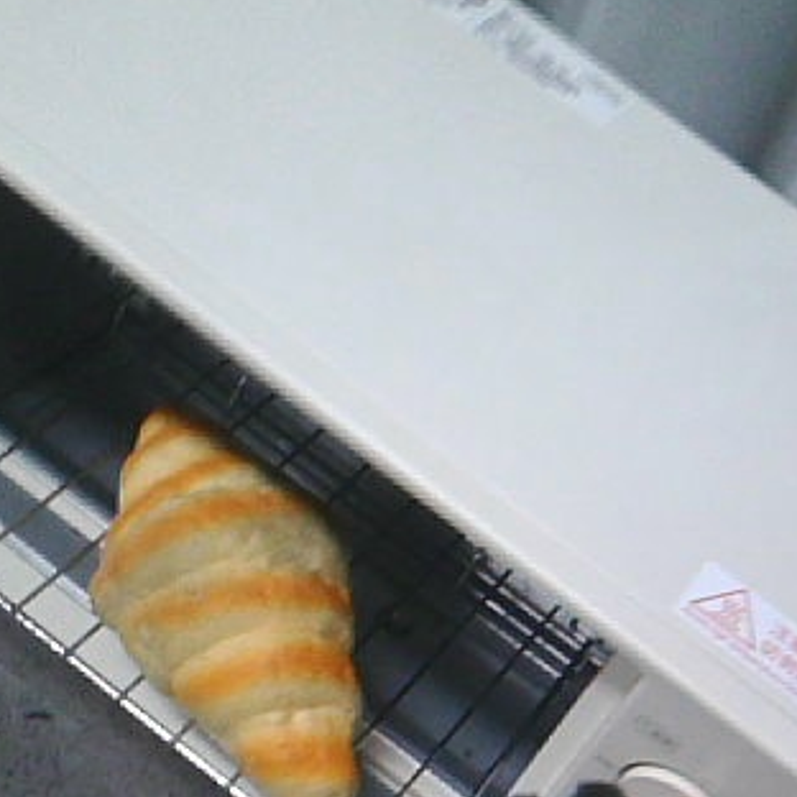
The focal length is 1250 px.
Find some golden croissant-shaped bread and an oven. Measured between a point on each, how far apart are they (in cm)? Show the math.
Golden croissant-shaped bread: at (218, 583), depth ~ 39.1 cm
Oven: at (655, 471), depth ~ 35.8 cm
Offset in the image plane ~ 13.8 cm
Depth offset = 39.1 - 35.8 = 3.3 cm
Distance = sqrt(offset in the image plane**2 + depth offset**2) = sqrt(13.8**2 + 3.3**2) = 14.2 cm
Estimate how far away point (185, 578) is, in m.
0.392
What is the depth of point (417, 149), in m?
0.401
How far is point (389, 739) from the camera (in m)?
0.465
